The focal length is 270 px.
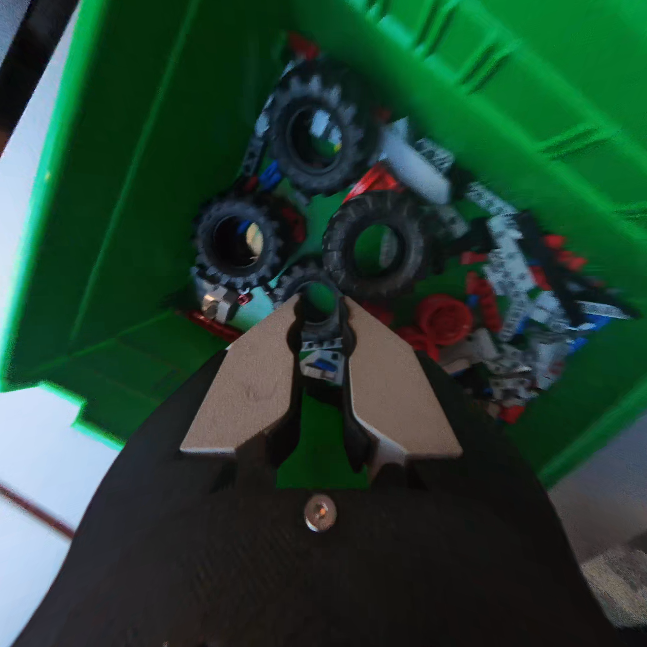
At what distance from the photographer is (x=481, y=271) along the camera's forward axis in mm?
183

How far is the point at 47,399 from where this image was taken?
232 millimetres

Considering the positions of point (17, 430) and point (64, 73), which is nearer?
point (64, 73)

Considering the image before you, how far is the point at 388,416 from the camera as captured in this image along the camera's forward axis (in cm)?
7.2

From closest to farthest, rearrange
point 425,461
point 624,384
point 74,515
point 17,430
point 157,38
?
point 425,461 < point 157,38 < point 624,384 < point 17,430 < point 74,515

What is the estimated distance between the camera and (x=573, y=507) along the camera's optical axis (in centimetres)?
24.7

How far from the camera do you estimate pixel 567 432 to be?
173 millimetres

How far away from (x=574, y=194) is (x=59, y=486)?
1.480 ft

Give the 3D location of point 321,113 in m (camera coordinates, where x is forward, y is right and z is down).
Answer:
(0.145, -0.001, -0.113)

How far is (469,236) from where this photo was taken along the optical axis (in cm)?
17.2

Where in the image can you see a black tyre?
(316, 297)

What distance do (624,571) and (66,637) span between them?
228.0cm

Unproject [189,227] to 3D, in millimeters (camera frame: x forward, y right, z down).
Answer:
(159, -78, -56)

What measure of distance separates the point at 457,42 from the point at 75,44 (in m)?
0.122

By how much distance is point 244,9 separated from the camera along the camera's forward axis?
10.7 cm

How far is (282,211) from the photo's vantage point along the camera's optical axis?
0.567 feet

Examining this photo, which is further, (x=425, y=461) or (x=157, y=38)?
(x=157, y=38)

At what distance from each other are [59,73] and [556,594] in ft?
0.976
